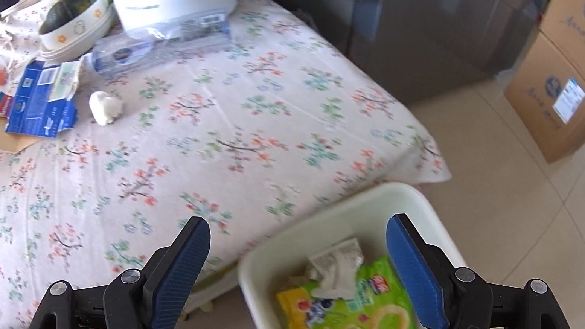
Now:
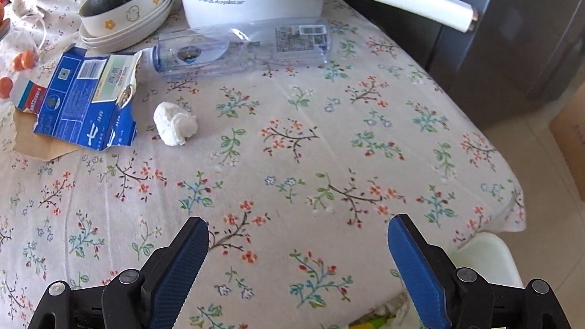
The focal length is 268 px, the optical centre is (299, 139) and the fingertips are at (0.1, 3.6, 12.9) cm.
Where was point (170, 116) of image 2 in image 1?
[100, 101]
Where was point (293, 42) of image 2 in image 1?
[197, 32]
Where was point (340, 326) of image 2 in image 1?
[224, 260]
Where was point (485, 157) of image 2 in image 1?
[381, 107]
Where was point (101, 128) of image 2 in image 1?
[55, 120]
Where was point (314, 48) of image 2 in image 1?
[215, 34]
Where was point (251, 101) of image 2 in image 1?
[166, 84]
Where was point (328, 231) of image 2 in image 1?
[213, 176]
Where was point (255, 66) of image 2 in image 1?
[174, 57]
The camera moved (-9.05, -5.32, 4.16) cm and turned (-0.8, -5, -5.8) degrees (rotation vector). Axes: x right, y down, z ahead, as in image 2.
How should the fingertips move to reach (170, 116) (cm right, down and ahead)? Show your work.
In image 1: (100, 101)
Lens distortion: too large to triangulate
Estimated depth ~ 24.7 cm
Right of the camera ~ -13.0 cm
Down from the camera ~ -2.4 cm
Offset = (right, down, depth) - fingertips = (-13.0, -2.4, 24.7) - (0.1, 3.6, 12.9) = (-13.1, -6.0, 11.8) cm
Between the fingers? no
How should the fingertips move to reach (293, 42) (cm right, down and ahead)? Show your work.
In image 1: (197, 32)
Lens distortion: too large to triangulate
Estimated depth ~ 29.9 cm
Right of the camera ~ -0.8 cm
Down from the camera ~ -11.3 cm
Offset = (right, down, depth) - fingertips = (-0.8, -11.3, 29.9) - (0.1, 3.6, 12.9) = (-0.9, -14.9, 17.0) cm
Between the fingers? no
